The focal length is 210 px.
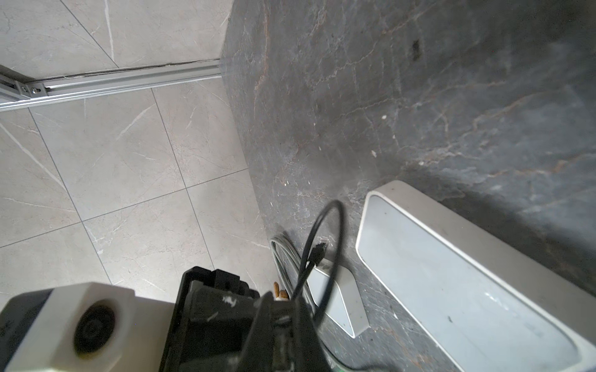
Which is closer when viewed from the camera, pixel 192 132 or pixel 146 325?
pixel 146 325

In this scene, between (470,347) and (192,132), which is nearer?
(470,347)

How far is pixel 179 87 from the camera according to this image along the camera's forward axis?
582mm

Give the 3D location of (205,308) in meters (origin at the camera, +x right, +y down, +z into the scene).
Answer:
(-0.053, 0.075, 0.137)

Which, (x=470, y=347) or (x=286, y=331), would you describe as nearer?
(x=286, y=331)

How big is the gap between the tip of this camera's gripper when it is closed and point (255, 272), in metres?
0.68

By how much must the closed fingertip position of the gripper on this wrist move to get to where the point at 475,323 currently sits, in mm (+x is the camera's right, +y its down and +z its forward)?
(95, 13, 8)

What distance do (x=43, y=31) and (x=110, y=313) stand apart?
471 millimetres

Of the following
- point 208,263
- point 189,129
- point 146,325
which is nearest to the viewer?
point 146,325

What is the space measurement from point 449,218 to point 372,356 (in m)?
0.23

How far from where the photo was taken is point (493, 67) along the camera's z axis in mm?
86

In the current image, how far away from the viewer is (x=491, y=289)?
0.09 m

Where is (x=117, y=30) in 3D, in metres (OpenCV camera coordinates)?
(-0.299, -0.261, 0.369)

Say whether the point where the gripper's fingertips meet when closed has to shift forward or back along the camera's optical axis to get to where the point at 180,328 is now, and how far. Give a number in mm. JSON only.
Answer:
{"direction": "forward", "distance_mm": 43}

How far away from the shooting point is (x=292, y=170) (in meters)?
0.31

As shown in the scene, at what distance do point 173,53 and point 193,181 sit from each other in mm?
309

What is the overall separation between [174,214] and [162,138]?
20.6cm

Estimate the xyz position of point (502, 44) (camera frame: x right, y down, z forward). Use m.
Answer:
(0.085, -0.053, 0.082)

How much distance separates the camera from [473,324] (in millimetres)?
104

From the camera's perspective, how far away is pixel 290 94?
24.4cm

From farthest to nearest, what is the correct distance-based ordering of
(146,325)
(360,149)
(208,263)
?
1. (208,263)
2. (360,149)
3. (146,325)

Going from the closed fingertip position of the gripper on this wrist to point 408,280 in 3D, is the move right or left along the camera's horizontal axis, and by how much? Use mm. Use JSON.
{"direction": "right", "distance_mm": 80}

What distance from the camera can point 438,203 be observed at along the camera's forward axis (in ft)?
0.41

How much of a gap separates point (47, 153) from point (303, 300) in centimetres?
70.9

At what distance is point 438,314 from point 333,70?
0.17m

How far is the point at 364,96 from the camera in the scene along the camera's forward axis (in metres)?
0.15

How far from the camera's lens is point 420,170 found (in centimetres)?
12.8
